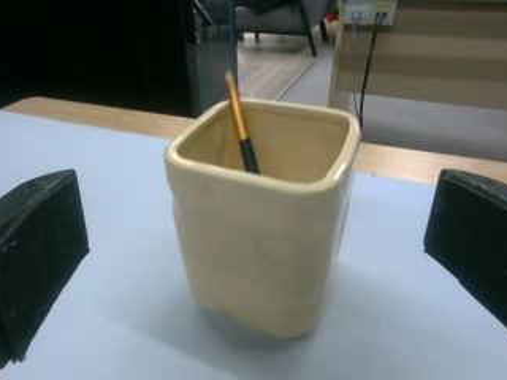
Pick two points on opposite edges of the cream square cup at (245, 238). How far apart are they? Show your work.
True span ≈ 12.6 cm
Edges: (232, 315), (270, 102)
Span in pixels = √((270 − 232)² + (315 − 102)²) = 216 px
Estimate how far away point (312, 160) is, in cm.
20.7
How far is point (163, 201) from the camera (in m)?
0.316
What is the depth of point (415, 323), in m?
0.202
